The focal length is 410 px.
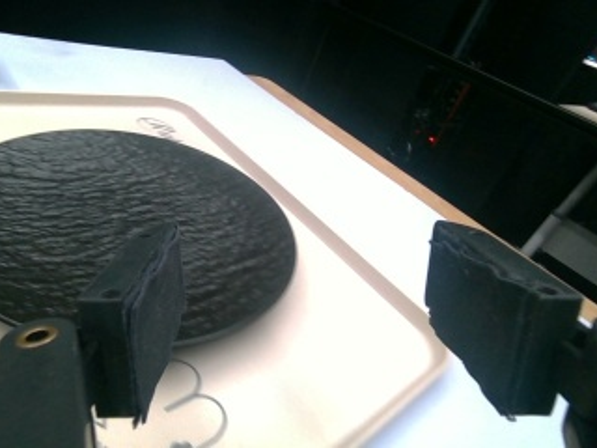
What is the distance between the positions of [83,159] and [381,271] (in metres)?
0.23

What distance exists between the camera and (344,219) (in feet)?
1.26

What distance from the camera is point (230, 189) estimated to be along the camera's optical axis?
0.31 m

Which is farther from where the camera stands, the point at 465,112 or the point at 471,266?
the point at 465,112

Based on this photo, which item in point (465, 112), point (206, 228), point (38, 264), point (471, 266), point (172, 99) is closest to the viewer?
point (471, 266)

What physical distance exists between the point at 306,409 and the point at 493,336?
0.15 m

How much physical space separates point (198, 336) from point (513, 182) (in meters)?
1.62

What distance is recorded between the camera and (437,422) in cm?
23.2

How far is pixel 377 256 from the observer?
0.35m

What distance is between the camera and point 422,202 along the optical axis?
1.559ft

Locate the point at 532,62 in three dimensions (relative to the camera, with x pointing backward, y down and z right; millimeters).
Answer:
(-1492, -574, 829)

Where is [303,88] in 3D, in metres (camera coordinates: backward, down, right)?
(-1.559, -0.519, 0.016)

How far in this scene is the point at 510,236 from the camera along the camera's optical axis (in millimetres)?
1566

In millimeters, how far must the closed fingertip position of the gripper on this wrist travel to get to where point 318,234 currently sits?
222

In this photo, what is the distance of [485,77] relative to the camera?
112.4 centimetres

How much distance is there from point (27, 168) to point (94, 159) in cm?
4.6

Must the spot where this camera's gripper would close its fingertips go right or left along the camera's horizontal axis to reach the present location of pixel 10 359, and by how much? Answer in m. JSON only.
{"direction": "left", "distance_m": 0.042}

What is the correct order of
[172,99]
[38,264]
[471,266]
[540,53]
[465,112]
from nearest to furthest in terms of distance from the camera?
1. [471,266]
2. [38,264]
3. [172,99]
4. [540,53]
5. [465,112]

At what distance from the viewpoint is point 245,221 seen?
11.20 inches

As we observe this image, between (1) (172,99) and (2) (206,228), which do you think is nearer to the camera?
(2) (206,228)

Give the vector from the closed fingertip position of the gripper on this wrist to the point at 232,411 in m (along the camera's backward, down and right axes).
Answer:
(-0.075, 0.081, -0.032)

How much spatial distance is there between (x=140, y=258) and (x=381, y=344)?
0.21 m

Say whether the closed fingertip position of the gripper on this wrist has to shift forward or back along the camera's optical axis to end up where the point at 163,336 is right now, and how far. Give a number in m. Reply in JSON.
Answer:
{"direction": "back", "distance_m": 0.033}

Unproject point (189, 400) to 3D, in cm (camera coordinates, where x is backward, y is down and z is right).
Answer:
(-18.4, 8.2, -5.1)

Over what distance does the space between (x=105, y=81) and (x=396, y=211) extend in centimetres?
36.4

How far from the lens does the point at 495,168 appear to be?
162.0cm
